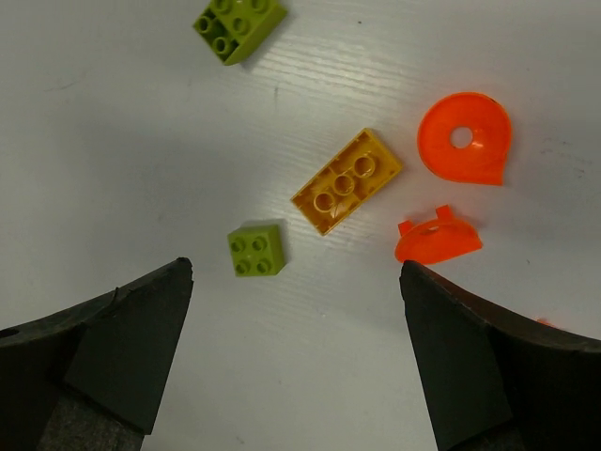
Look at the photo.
Question: How far should the hand move laterally to line up with the square lime-green brick at pixel 241,25? Answer in a sentence.
Answer: The lateral offset of the square lime-green brick at pixel 241,25 from the gripper fingertips is 3.5 cm to the left.

Question: remaining fingertip advance to the square lime-green brick at pixel 241,25? Answer in a sentence.
Answer: For the fingertips to be even with the square lime-green brick at pixel 241,25, the arm must advance 14.4 cm.

Question: What left-right shift would put the TCP in line with the yellow brick at pixel 345,181? Answer in a sentence.
Answer: Laterally, the yellow brick at pixel 345,181 lies away from the gripper tips by 2.7 cm to the right.

Question: How far to the left or right of where the gripper is pointing is the small lime-green brick at pixel 257,249? Answer in a sentence.
Answer: The lateral move that lines the hand up with the small lime-green brick at pixel 257,249 is 2.9 cm to the left.

Question: Does the end effector have to travel left to line up with the orange half-disc at pixel 438,241?
Answer: no

Question: How far forward until the jaws are level with the small lime-green brick at pixel 257,249? Answer in a sentence.
Answer: To be level with the small lime-green brick at pixel 257,249, the gripper must still advance 6.5 cm.

